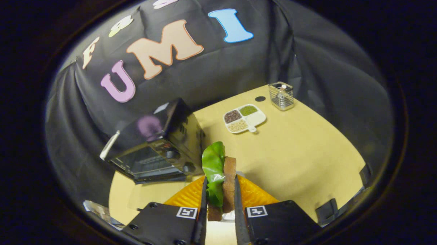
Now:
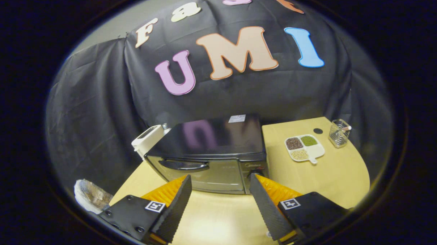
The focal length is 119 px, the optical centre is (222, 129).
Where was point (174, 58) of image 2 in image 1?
[113, 70]
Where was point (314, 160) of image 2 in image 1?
[253, 128]
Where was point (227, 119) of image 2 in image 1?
[154, 111]
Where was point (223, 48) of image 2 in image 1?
[149, 49]
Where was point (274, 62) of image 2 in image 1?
[199, 47]
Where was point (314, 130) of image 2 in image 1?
[256, 99]
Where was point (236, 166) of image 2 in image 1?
[153, 148]
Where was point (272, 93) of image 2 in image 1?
[204, 76]
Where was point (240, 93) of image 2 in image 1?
[174, 84]
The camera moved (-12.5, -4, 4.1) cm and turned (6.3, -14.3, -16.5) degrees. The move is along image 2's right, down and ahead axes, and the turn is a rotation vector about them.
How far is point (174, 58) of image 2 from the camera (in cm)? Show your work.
Same point in image 1: (113, 70)
Lens distortion: too large to triangulate
Depth ≈ 53.6 cm
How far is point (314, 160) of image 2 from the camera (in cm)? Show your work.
Same point in image 1: (253, 128)
Lens distortion: too large to triangulate
Depth ≈ 29.5 cm
